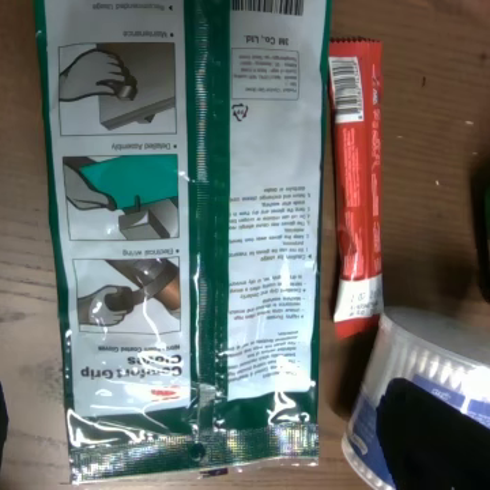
1. the depth at the green-and-white package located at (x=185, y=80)? A rough figure will do.
Depth: 19 centimetres.
2. Determine how far the end effector tips are from the red wrapper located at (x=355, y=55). A rough figure will do.
The gap is 20 centimetres.
3. Q: Based on the wrist camera image, which vertical direction must the end effector shift to point directly at the green-and-white package?
Nudge it up.
